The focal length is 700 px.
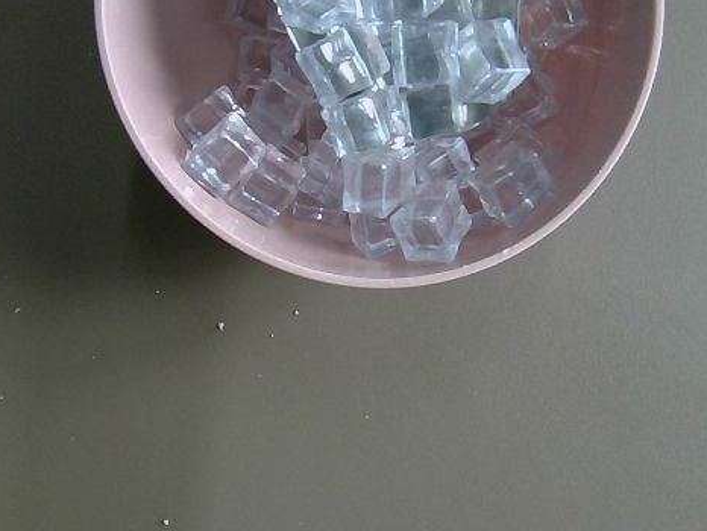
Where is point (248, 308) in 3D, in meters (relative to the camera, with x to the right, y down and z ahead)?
(-0.051, 0.021, 0.339)

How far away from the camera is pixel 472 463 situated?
0.347 metres

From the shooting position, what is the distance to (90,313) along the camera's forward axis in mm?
334

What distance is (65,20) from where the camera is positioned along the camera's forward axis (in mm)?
331

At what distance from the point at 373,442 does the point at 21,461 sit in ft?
0.560

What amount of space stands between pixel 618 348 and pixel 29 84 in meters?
0.313

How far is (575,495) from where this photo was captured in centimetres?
35.0

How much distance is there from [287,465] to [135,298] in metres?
0.110

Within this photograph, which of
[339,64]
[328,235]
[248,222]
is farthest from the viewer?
[328,235]

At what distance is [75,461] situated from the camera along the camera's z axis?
0.335 meters

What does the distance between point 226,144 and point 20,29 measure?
5.65 inches

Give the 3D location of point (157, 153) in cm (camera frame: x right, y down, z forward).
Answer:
(-7.0, -3.9, 24.5)

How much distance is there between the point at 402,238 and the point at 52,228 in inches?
6.97

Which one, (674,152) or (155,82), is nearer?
(155,82)

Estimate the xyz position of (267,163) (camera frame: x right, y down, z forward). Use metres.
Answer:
(-0.034, -0.041, 0.279)

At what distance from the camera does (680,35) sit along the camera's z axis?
0.349 m

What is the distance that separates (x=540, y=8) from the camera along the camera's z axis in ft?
0.959

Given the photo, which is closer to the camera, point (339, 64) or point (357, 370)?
point (339, 64)

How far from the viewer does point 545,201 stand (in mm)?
262

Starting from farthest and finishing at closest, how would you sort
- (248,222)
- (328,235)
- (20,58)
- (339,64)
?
(20,58) > (328,235) > (248,222) > (339,64)

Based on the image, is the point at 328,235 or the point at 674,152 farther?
the point at 674,152

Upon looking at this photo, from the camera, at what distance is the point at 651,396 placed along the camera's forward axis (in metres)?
0.352

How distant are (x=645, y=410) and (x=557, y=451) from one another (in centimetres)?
4.8
